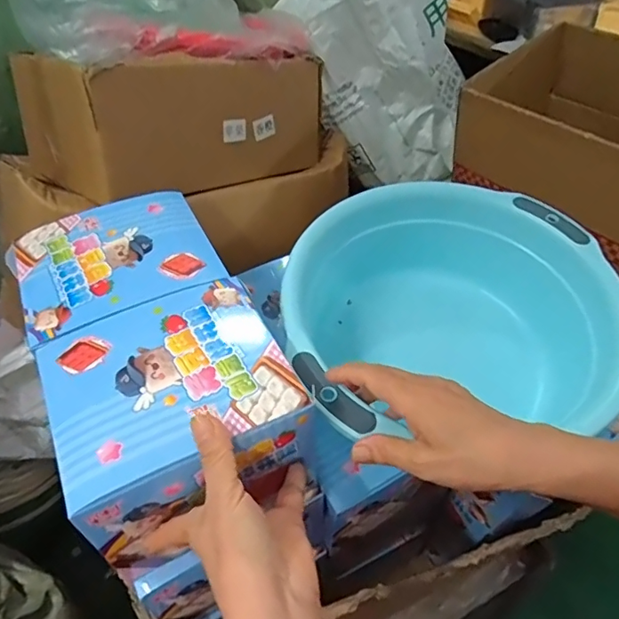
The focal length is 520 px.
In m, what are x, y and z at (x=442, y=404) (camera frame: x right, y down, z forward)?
(0.086, 0.062, 0.336)

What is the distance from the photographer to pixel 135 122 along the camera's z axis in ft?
2.10

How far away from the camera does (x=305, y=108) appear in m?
0.81

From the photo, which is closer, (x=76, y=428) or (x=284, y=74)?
(x=76, y=428)

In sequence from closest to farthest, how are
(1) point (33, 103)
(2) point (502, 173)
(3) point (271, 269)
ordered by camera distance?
1. (3) point (271, 269)
2. (1) point (33, 103)
3. (2) point (502, 173)

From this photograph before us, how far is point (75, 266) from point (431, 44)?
757 mm

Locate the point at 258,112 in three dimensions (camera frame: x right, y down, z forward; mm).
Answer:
(-75, -287, 753)

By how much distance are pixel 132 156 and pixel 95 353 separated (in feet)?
1.21

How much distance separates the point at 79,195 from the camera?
700mm

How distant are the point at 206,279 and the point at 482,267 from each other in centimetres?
30.9

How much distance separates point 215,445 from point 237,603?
0.09 m

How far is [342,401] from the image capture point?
39.5cm

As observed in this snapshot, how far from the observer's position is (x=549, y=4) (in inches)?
41.56

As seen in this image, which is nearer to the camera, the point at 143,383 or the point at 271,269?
the point at 143,383

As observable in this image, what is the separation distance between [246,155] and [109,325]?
0.45 m

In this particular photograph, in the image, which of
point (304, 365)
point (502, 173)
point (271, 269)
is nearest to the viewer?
point (304, 365)

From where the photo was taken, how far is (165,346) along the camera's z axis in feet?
1.25

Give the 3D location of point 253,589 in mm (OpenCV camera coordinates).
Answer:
(-28, 140, 259)

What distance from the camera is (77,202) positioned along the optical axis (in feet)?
2.17

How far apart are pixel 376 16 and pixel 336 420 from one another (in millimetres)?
642

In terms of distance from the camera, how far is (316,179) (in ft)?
2.79

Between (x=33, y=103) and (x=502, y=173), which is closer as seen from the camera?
(x=33, y=103)

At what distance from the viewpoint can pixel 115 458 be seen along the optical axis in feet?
1.07
